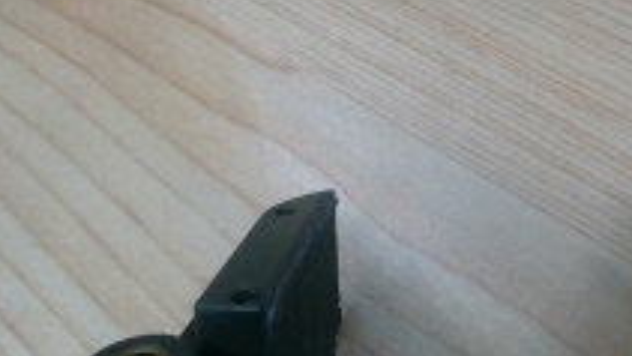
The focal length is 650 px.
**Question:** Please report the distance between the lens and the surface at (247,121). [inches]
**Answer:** 5.4 inches

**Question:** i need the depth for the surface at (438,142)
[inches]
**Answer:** 5.0 inches

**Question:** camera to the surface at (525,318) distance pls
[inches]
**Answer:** 4.1 inches

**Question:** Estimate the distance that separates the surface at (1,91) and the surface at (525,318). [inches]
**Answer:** 4.7 inches

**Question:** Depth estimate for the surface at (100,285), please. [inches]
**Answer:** 4.8 inches

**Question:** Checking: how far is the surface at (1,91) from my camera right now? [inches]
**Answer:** 6.0 inches

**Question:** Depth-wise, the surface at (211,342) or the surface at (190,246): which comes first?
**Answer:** the surface at (211,342)

